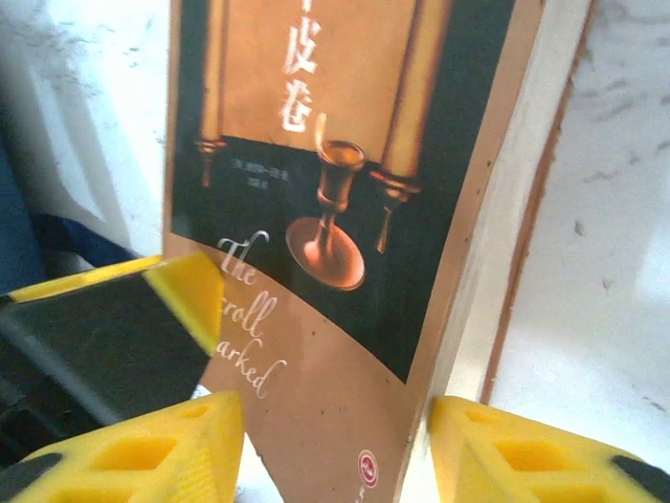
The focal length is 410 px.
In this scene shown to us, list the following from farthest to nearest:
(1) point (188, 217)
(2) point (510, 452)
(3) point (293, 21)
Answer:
(1) point (188, 217), (3) point (293, 21), (2) point (510, 452)

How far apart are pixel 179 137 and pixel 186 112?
1.1cm

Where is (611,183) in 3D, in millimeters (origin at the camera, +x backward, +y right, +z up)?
(-97, 66, 17)

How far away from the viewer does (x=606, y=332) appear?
0.335 feet

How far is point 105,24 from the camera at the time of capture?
0.680 ft

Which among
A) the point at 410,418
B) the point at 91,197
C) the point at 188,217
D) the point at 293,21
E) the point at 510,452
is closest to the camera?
the point at 510,452

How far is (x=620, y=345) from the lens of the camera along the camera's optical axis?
0.101 meters

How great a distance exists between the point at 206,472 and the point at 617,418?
0.099 metres

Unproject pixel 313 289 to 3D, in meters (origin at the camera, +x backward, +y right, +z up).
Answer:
(-0.123, -0.006, -0.010)

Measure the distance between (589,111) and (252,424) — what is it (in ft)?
0.464

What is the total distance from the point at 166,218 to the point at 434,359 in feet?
0.440

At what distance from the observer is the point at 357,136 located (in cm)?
10.7

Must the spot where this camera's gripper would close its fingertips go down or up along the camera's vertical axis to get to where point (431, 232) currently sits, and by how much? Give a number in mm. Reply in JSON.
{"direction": "up", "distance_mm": 41}

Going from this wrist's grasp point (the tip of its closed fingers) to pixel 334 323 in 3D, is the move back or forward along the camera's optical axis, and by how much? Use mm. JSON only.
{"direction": "forward", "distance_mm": 24}

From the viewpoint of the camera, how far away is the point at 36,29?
0.249 metres

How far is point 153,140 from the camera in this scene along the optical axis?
0.649 feet

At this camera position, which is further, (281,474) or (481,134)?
(281,474)

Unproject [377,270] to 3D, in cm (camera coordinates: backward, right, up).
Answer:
(-10.5, 1.1, -0.4)

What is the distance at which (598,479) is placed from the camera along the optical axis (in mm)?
58

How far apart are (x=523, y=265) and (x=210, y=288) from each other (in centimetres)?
10.3

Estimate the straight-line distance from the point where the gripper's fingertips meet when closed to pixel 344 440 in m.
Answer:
0.028

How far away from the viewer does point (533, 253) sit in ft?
0.358

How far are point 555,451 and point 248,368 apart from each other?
0.106 metres

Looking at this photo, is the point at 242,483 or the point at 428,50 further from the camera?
the point at 242,483

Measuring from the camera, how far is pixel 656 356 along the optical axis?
0.318ft

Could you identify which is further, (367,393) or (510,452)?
(367,393)

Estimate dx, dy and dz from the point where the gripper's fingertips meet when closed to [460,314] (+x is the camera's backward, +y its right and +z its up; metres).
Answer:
(-0.002, 0.028, 0.022)
